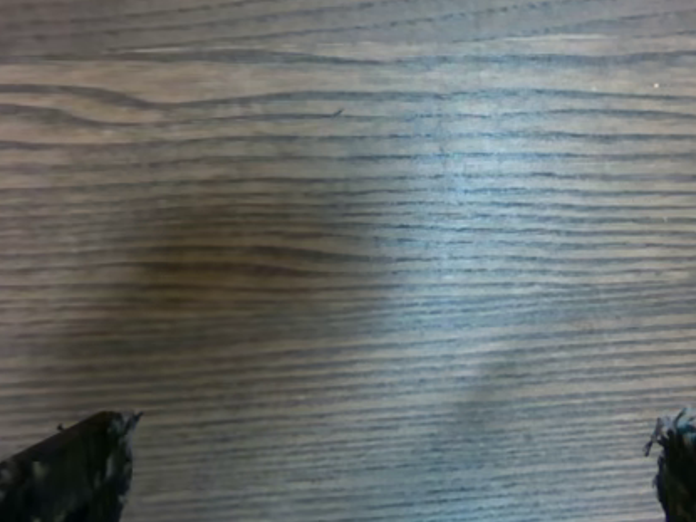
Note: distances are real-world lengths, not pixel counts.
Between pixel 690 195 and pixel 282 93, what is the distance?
0.401ft

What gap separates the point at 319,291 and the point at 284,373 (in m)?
0.025

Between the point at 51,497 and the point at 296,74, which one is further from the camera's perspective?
the point at 296,74

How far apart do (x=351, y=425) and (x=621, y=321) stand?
8.5cm

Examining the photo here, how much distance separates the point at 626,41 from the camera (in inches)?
5.90

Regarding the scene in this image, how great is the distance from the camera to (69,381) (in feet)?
0.522

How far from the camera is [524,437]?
156 millimetres

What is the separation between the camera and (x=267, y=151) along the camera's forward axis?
155mm

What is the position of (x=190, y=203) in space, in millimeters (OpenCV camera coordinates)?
(-43, -16, 156)

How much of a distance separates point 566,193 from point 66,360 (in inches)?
5.85

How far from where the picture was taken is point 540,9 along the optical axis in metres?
0.150

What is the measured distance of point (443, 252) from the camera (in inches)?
6.08

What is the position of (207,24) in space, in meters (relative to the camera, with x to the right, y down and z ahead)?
(-0.038, -0.065, 0.153)

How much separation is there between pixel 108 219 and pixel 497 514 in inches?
5.50

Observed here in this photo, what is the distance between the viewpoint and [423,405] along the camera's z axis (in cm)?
15.7

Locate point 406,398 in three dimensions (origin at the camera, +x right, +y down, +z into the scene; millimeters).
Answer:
(17, 40, 157)

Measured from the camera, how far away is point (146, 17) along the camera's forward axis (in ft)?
0.505

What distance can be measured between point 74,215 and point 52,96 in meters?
0.033

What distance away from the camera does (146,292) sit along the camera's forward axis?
0.516 ft

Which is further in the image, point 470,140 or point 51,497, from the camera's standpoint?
point 470,140
